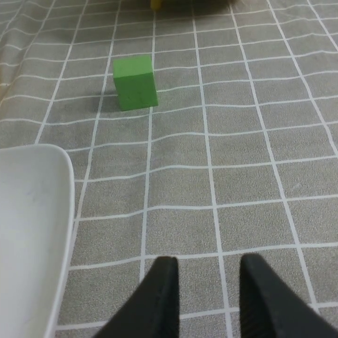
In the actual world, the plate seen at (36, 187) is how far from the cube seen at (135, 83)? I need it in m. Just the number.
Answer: 0.13
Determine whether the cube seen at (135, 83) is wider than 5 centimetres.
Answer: no
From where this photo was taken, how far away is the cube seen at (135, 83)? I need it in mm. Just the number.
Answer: 380
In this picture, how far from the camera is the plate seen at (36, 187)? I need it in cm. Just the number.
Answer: 31
